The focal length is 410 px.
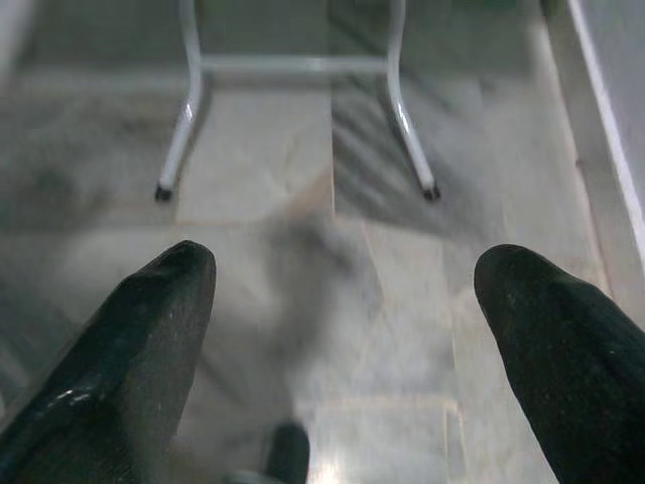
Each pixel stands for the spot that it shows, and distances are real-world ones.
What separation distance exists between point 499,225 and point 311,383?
0.448 metres

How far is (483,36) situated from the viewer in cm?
93.0

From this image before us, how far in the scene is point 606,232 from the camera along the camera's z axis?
0.738 metres

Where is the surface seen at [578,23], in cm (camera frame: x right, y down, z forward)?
(52.5, -43.3, 82.8)

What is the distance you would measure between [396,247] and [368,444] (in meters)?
0.324

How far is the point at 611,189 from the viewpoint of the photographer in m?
0.734

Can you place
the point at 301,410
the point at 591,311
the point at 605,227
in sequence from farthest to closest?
the point at 605,227
the point at 301,410
the point at 591,311

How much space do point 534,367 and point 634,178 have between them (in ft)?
2.643

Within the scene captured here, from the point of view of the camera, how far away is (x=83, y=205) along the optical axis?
0.806m

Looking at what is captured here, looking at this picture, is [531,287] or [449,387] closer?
[531,287]

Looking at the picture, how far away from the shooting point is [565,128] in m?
0.849

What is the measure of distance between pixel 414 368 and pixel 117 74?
2.757 feet

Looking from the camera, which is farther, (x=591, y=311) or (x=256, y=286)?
(x=256, y=286)

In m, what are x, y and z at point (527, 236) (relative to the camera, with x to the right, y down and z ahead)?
(0.386, -0.001, 0.760)

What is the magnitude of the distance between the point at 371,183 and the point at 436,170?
0.135 metres

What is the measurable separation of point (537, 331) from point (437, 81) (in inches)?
35.65

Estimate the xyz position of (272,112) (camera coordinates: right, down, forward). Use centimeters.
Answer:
(-9.9, -25.5, 84.0)

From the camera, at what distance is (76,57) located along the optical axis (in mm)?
887

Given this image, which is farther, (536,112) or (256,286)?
(536,112)

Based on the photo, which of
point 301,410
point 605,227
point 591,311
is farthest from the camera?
point 605,227

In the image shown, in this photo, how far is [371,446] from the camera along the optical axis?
2.018 ft

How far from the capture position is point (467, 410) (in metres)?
0.637

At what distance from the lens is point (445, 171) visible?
0.803 m
